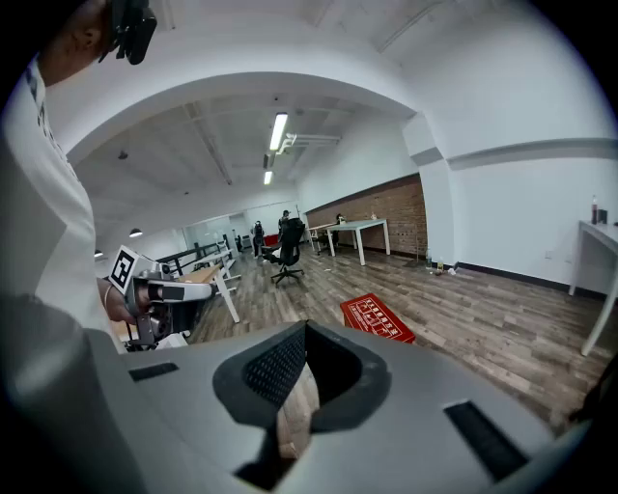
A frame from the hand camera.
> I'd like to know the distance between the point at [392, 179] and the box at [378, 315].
approx 2.41m
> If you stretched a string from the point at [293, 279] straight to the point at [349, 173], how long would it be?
That's roughly 2.60m.
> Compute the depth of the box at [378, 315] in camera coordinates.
That's 0.56m.
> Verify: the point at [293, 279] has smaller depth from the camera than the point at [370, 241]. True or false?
true
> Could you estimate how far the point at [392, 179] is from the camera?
2.13m.
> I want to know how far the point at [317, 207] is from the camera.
About 4.90m from the camera.
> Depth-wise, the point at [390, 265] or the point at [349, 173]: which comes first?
The point at [390, 265] is nearer the lens.
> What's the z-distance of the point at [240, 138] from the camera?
It's 2.80m away.
